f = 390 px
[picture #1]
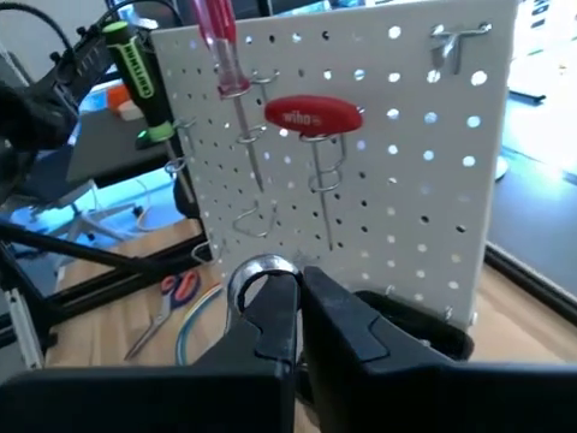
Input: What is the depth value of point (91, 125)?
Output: 127.6 centimeters
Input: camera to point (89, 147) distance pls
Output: 110.6 centimeters
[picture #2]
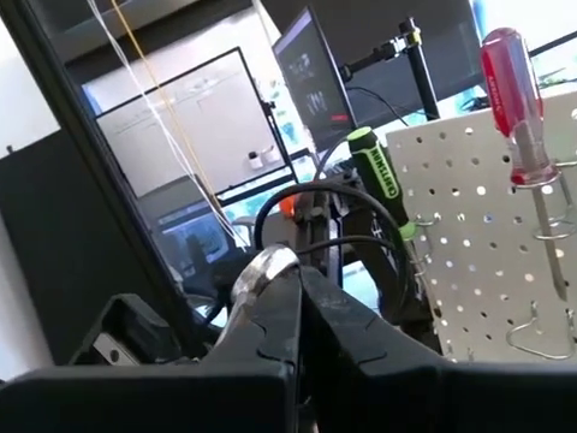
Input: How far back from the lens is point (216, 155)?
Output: 278.0 centimeters
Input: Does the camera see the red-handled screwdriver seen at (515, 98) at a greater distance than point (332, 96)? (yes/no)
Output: No
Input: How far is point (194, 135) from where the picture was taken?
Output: 274.8 centimeters
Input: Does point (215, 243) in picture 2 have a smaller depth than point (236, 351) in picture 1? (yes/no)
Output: No
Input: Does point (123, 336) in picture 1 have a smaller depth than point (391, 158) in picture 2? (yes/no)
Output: No
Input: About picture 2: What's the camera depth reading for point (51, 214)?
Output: 251.4 centimeters
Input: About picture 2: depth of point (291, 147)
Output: 282.4 centimeters
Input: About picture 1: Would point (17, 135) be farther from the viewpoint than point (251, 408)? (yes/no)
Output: Yes
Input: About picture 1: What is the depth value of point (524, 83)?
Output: 295.5 centimeters
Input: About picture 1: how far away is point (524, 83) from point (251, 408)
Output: 353.8 centimeters
